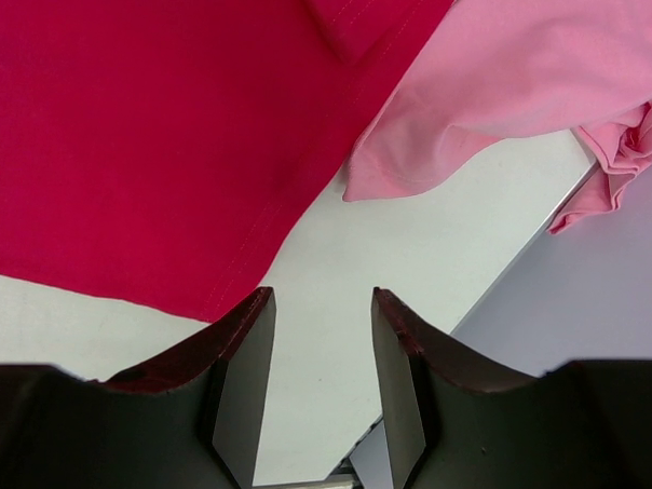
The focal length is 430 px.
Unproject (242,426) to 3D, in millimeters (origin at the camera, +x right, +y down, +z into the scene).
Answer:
(-18, 40, 94)

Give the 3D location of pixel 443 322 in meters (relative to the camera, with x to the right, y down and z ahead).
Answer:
(0.099, 0.065, 0.360)

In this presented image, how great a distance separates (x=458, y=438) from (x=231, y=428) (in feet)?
0.15

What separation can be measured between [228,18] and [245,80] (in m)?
0.03

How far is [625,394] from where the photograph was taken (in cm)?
3.3

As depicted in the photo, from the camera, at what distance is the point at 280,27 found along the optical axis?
176mm

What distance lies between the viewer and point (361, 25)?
181 mm

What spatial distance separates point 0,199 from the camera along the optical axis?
17.3 centimetres

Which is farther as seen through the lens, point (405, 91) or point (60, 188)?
point (405, 91)

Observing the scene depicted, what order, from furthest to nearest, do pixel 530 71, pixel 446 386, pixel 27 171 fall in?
1. pixel 530 71
2. pixel 27 171
3. pixel 446 386

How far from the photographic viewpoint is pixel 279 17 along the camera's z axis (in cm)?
17.4

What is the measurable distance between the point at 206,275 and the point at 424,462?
0.607 feet

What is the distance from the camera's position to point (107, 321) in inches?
9.01

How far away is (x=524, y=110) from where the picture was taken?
0.21 metres

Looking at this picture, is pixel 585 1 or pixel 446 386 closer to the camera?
pixel 446 386

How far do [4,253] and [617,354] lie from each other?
1.353 ft

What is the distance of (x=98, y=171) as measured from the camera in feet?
0.60

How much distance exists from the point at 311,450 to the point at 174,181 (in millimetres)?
302

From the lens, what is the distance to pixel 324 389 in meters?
0.35

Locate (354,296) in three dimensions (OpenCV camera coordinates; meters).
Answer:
(0.020, 0.036, 0.297)

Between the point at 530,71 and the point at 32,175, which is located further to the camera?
the point at 530,71

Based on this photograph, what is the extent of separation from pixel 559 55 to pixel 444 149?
7.5 cm

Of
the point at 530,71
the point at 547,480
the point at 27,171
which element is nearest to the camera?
the point at 547,480
